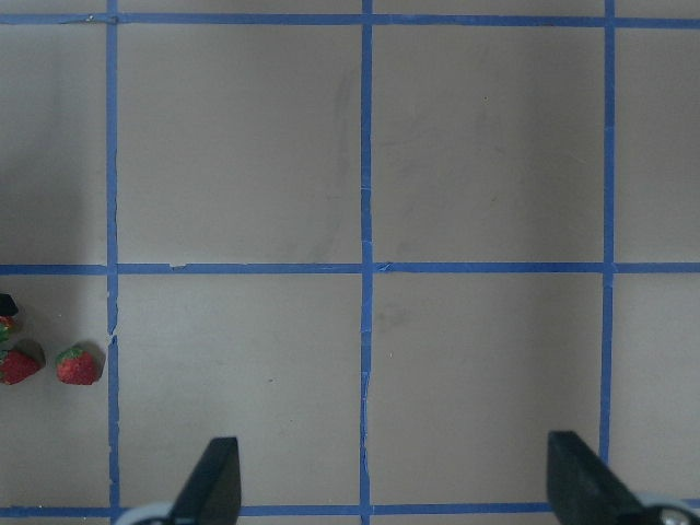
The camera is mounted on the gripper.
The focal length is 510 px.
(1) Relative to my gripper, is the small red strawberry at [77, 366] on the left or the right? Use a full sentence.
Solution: Relative to the end effector, the small red strawberry at [77, 366] falls on the left.
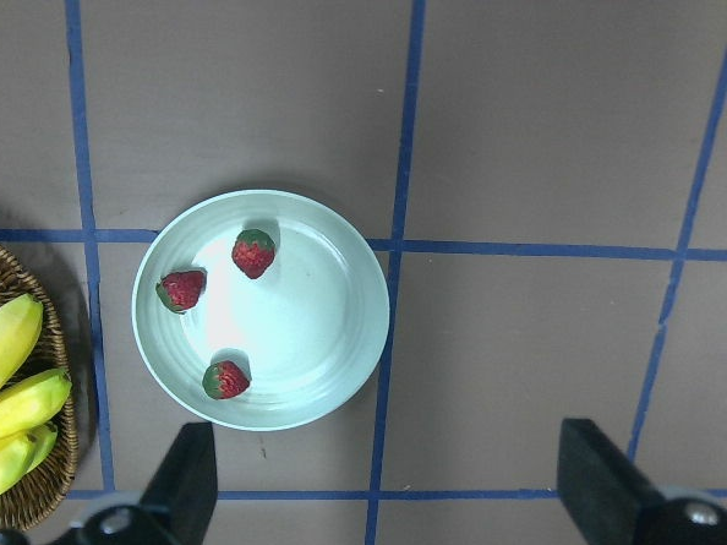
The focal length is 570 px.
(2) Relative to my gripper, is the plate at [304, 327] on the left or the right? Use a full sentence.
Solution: Relative to the end effector, the plate at [304, 327] falls on the left.
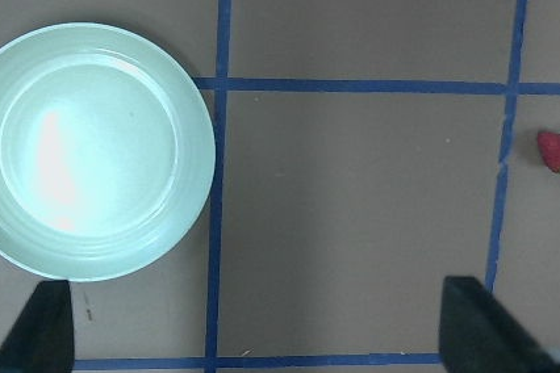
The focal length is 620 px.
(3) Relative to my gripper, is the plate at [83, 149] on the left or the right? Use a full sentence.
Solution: Relative to the end effector, the plate at [83, 149] falls on the left.
